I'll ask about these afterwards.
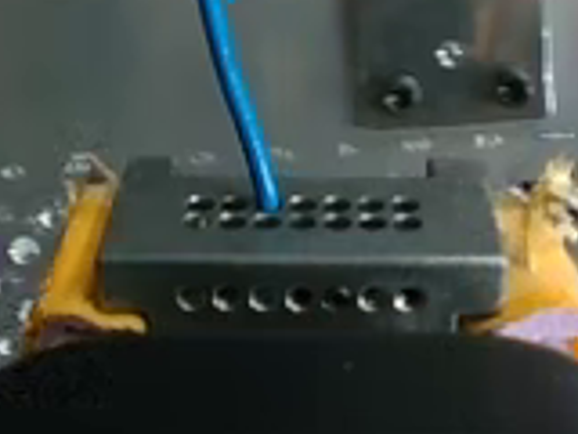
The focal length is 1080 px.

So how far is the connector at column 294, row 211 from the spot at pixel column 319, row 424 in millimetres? 44 mm.
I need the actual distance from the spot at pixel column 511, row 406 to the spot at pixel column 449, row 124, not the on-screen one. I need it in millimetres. 220 mm.
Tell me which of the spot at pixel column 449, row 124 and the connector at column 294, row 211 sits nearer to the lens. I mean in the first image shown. The connector at column 294, row 211.
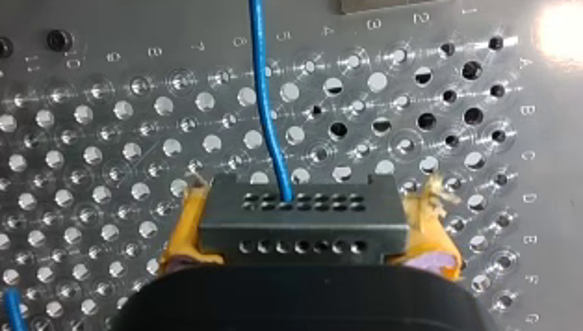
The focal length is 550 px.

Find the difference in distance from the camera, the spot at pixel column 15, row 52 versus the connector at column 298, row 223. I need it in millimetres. 155 mm.
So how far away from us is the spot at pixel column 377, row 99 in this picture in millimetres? 250 mm.
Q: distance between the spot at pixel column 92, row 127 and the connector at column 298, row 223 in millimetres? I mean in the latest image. 189 mm.
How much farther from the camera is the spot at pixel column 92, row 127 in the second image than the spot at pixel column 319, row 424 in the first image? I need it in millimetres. 192 mm.
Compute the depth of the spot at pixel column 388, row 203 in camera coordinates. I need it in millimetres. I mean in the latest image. 119 mm.
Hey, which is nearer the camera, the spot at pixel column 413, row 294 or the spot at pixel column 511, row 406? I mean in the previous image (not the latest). The spot at pixel column 511, row 406.
